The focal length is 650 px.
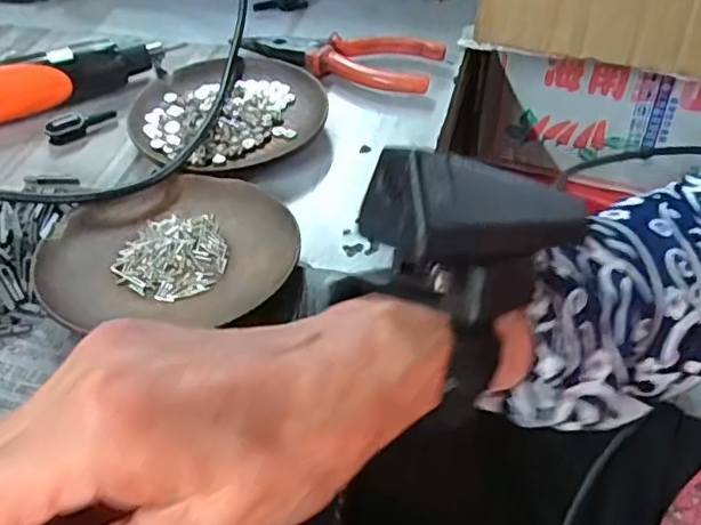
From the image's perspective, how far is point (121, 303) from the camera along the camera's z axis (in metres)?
0.28

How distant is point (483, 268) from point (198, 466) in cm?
9.3

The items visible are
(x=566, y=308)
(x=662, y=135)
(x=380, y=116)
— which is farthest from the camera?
(x=662, y=135)

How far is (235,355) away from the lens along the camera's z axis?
0.17 m

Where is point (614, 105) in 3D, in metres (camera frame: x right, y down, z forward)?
(0.199, -0.118, 0.490)

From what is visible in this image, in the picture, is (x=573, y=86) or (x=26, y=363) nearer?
(x=26, y=363)

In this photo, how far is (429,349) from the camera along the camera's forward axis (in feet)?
0.63

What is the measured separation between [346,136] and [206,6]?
21.7 centimetres

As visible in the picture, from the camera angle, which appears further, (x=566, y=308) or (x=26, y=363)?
(x=26, y=363)

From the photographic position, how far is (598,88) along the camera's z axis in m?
0.49

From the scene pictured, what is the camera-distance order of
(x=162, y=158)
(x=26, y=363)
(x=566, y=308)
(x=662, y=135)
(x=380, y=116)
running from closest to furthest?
(x=566, y=308), (x=26, y=363), (x=162, y=158), (x=380, y=116), (x=662, y=135)

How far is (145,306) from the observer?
280 mm

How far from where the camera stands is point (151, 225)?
32.0 cm

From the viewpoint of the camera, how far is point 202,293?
28.8 centimetres

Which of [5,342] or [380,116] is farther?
[380,116]

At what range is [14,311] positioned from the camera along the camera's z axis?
291mm

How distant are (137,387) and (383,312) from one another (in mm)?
77

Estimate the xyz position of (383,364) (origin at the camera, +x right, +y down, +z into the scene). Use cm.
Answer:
(0.9, 2.9, 18.3)

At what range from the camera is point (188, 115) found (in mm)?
384

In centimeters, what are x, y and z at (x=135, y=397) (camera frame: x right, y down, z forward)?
(-4.9, 3.1, 14.9)

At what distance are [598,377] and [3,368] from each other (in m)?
0.24

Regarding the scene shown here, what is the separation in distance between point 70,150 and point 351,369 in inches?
11.20

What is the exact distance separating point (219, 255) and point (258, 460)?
163 millimetres
